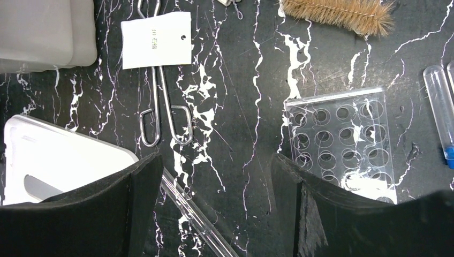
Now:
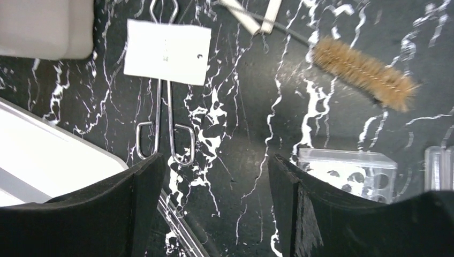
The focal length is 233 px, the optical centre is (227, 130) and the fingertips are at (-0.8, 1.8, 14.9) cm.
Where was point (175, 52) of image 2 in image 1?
[161, 39]
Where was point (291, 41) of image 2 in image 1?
[261, 2]
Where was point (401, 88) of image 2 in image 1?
[374, 12]
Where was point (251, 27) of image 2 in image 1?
[223, 0]
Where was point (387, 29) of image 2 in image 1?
out of view
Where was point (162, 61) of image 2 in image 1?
[152, 50]
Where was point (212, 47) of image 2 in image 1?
[193, 27]
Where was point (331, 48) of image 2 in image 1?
out of view
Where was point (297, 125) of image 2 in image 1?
[283, 80]
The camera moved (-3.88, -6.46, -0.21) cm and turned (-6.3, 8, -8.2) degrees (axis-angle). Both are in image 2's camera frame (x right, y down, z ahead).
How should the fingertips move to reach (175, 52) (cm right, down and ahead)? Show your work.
Match in image 1: (161, 39)
Lens distortion: small
Without the rotation = (161, 39) rotated by (6.3, -8, 8.2) degrees = (137, -9)
Disparity in y = -9 - 52 = -61 px
Pixels from centre = -9 - 130 = -139 px
Depth = (focal length * move down - pixels from centre * move ahead) / disparity = (233 * (-6.46) - (-139) * (-0.21)) / (-61) = (-1505.18 - 29.19) / (-61) = -1534.37 / (-61) = 25.2 cm
Right of the camera = (x - centre x) * depth / focal length = (175 - 227) * 25.2 / 233 = -5.6 cm
Down from the camera = (y - centre y) * depth / focal length = (52 - 130) * 25.2 / 233 = -8.4 cm
From the fingertips = (right, down, depth) - fingertips = (-5.6, -8.4, 25.2) - (-0.8, 1.8, 14.9) = (-4.8, -10.2, 10.3) cm
Between the fingers? no
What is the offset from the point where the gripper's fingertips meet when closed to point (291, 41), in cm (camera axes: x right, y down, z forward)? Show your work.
Match in image 1: (261, 2)
Lens distortion: small
Without the rotation = (261, 2) rotated by (6.3, -8, 8.2) degrees = (250, -27)
Disparity in y = -27 - 41 = -68 px
Pixels from centre = -27 - 130 = -157 px
Depth = (focal length * move down - pixels from centre * move ahead) / disparity = (233 * (-6.46) - (-157) * (-0.21)) / (-68) = (-1505.18 - 32.97) / (-68) = -1538.15 / (-68) = 22.6 cm
Right of the camera = (x - centre x) * depth / focal length = (291 - 227) * 22.6 / 233 = 6.2 cm
Down from the camera = (y - centre y) * depth / focal length = (41 - 130) * 22.6 / 233 = -8.6 cm
From the fingertips = (right, down, depth) - fingertips = (6.2, -8.6, 22.6) - (-0.8, 1.8, 14.9) = (7.0, -10.4, 7.7) cm
Between the fingers? no
